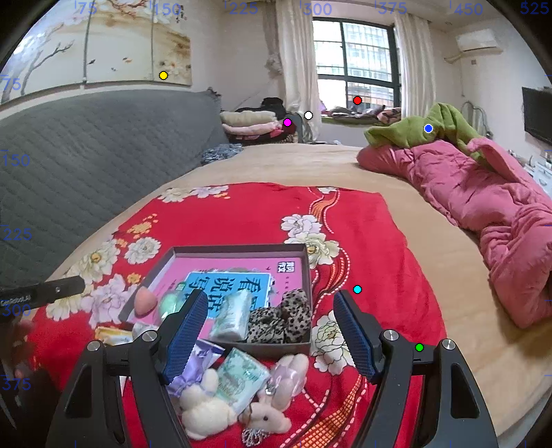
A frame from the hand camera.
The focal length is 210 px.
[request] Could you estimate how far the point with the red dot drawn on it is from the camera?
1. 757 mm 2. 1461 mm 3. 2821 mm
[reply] 3.
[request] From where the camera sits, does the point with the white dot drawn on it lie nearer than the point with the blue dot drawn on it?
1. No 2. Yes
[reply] 1.
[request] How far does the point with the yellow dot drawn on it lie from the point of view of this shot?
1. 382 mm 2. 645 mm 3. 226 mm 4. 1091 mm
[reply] 4.
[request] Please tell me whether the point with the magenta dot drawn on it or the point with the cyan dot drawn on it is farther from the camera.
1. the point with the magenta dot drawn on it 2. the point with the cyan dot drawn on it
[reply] 1.
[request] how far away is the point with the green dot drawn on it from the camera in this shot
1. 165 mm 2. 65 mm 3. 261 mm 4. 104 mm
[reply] 2.
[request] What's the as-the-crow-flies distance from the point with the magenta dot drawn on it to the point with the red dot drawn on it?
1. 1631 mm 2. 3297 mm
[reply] 1.
